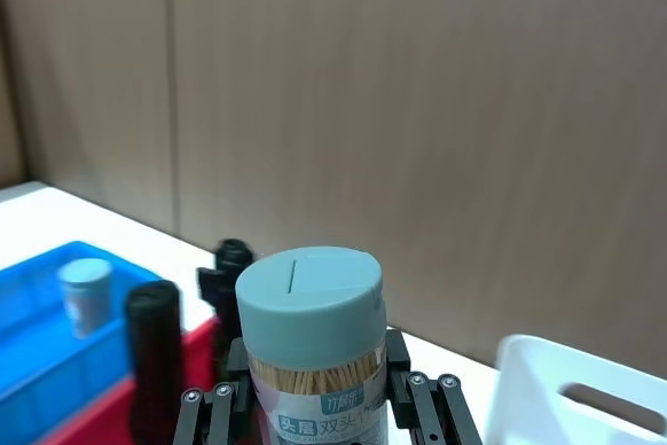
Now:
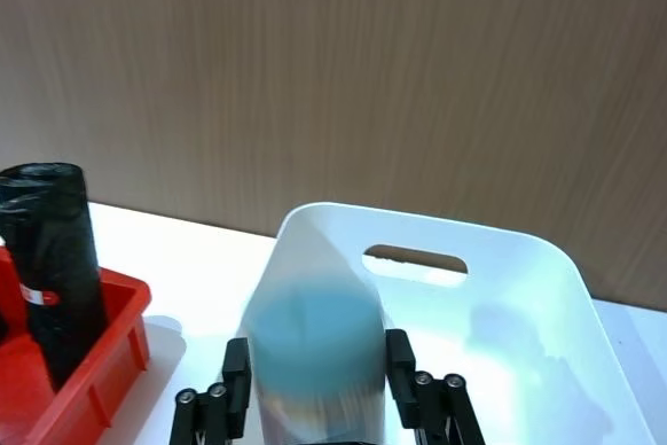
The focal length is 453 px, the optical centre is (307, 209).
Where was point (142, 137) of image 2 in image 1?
[360, 247]
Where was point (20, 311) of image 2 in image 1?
hidden
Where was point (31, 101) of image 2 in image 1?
[278, 205]
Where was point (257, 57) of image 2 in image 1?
[478, 205]
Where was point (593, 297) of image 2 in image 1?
out of view
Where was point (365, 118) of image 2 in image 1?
[565, 268]
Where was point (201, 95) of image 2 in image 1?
[420, 225]
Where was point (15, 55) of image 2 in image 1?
[279, 172]
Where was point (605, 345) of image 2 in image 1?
out of view
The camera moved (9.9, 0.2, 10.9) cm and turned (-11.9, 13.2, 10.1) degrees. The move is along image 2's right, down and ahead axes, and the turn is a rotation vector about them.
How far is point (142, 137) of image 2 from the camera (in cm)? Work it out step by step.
Match in image 1: (360, 247)
Lens distortion: small
With the camera's turn undone = (360, 247) rotated by (11.9, -13.2, -10.1) degrees = (253, 152)
Disparity in x = 253 - 142 = 111 px
Pixels from centre = 253 - 307 = -54 px
Depth = (focal length * move right - pixels from centre * move ahead) / disparity = (453 * 9.9 - (-54) * 10.9) / 111 = (4484.7 - (-588.6)) / 111 = 5073.3 / 111 = 45.7 cm
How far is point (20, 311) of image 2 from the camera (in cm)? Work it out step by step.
Match in image 1: hidden, so can't triangulate
Depth ≈ 35.6 cm
